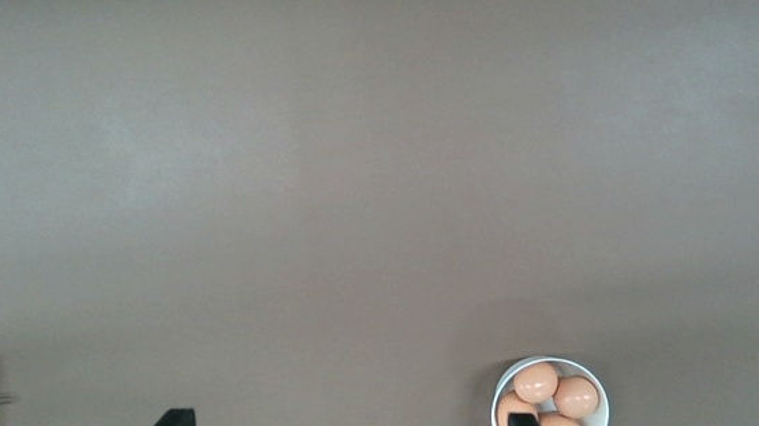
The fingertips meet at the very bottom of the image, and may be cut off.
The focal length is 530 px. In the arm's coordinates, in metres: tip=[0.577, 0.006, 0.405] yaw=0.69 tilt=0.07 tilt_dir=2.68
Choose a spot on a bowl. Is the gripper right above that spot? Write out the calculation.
Bowl: at (550, 410)
Going straight down, the gripper lands at: (388, 269)
Error right in the picture ≈ 0.166 m
Error up in the picture ≈ -0.145 m
Picture right, in the arm's axes = (cos(yaw), sin(yaw)) = (cos(0.69), sin(0.69)) = (0.771, 0.637)
Picture up, in the arm's axes = (-sin(yaw), cos(yaw)) = (-0.637, 0.771)
Move = error right × picture right + error up × picture up = 0.166 × (0.771, 0.637) + (-0.145) × (-0.637, 0.771) = (0.220, -0.006) m
Goal = tip + move = (0.577, 0.006) + (0.220, -0.006) = (0.797, 0.000) m
Distance to move = √(0.220² + (-0.006)²) = 0.220 m
Lined up (within 0.02 m)? 0.220 ≥ 0.02, so no
